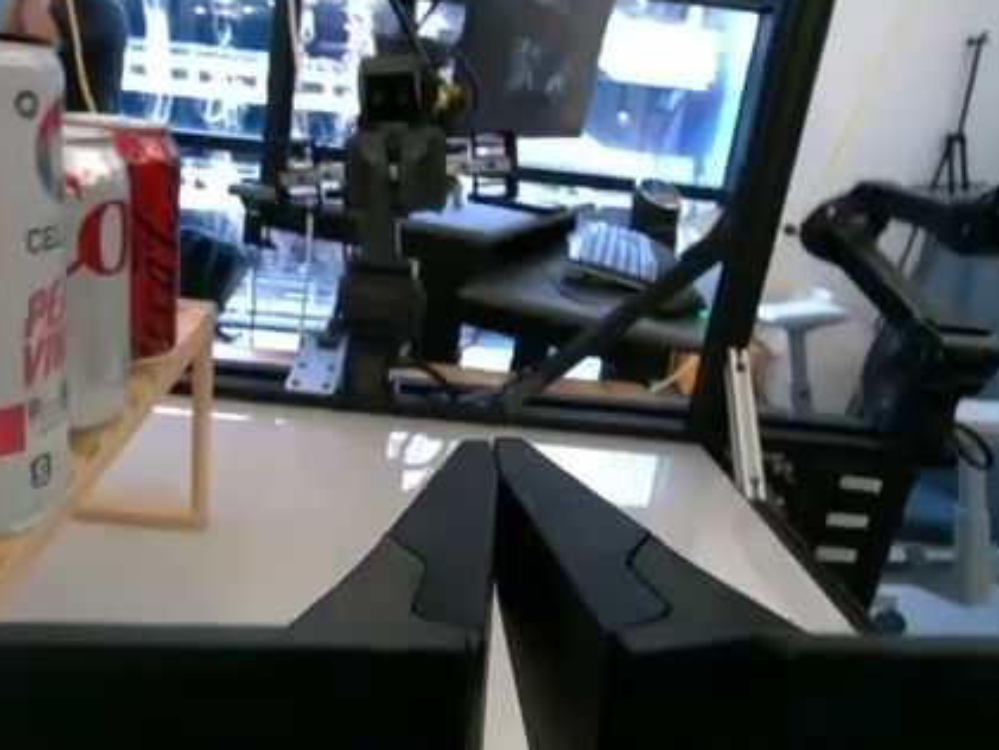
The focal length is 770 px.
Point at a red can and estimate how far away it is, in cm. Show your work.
Pixel: (148, 148)
Endpoints: (117, 116), (177, 331)
Size in the image = sqrt((177 - 117)^2 + (331 - 116)^2) = 223 px
Physical size: about 11.2 cm
Depth = focal length * physical size / size in the image = 770 * 11.2 / 223 = 38.7 cm
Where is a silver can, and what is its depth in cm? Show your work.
Pixel: (93, 162)
Endpoints: (95, 128), (101, 423)
Size in the image = sqrt((101 - 95)^2 + (423 - 128)^2) = 295 px
Physical size: about 11.9 cm
Depth = focal length * physical size / size in the image = 770 * 11.9 / 295 = 31.1 cm
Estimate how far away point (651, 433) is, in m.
0.815
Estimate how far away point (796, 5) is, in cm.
68.2
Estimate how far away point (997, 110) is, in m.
3.036
